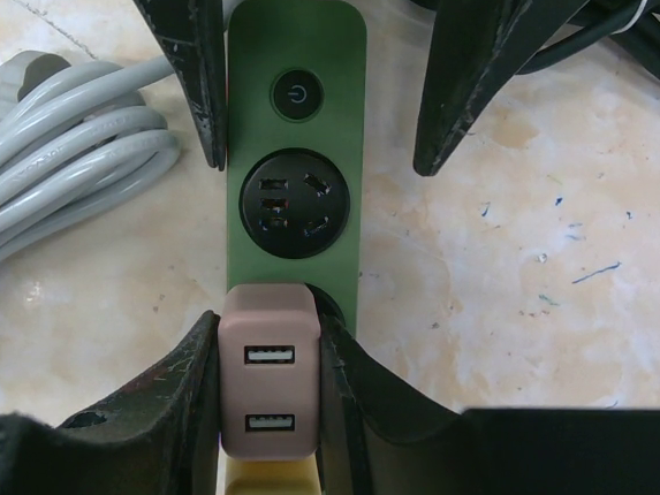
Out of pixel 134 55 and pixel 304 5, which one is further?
pixel 134 55

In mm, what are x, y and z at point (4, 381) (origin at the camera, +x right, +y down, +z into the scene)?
(-130, 54, 186)

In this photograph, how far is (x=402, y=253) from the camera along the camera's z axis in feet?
0.701

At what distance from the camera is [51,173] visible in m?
0.150

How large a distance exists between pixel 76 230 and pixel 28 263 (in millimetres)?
22

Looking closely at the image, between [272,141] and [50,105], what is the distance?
0.067 metres

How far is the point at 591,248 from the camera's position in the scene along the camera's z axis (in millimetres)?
232

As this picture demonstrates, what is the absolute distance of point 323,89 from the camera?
0.159 m

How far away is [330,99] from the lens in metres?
0.160

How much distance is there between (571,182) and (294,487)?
0.176 metres

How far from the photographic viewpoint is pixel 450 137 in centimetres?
14.7

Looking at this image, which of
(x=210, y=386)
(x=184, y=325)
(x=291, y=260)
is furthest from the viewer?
(x=184, y=325)

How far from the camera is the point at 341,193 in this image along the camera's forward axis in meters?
0.163

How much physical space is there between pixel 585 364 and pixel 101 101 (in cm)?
23.2

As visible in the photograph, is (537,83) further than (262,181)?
Yes

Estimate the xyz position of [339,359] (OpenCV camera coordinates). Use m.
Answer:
(0.002, 0.025, 0.109)

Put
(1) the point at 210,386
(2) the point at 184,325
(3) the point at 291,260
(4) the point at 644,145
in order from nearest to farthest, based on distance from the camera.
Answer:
(1) the point at 210,386
(3) the point at 291,260
(2) the point at 184,325
(4) the point at 644,145

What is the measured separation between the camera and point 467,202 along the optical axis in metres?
0.217

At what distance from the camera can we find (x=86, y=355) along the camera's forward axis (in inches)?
7.55

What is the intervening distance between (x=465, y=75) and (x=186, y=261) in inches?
4.87

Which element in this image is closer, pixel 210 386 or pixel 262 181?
pixel 210 386

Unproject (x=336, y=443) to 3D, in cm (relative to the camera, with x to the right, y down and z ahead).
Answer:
(0.1, 4.2, 10.7)

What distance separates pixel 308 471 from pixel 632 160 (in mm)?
197
